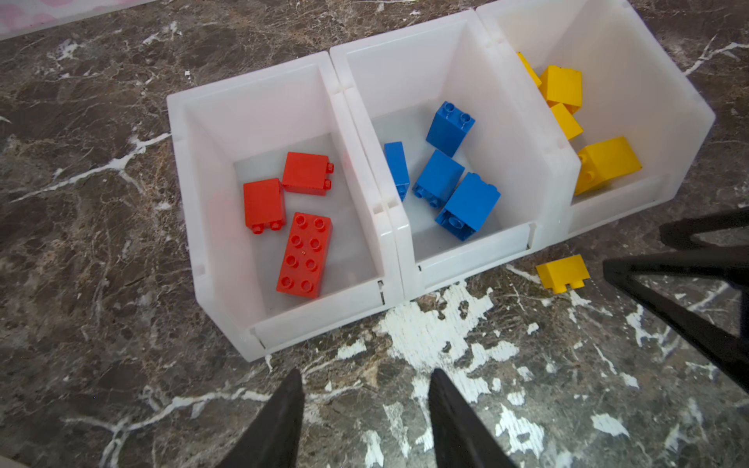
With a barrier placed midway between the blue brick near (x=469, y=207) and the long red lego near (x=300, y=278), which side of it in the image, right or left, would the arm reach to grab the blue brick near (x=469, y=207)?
right

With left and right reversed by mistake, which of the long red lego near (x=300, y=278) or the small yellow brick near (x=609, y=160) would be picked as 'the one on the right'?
the long red lego

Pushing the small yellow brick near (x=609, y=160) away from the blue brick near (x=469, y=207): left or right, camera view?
right

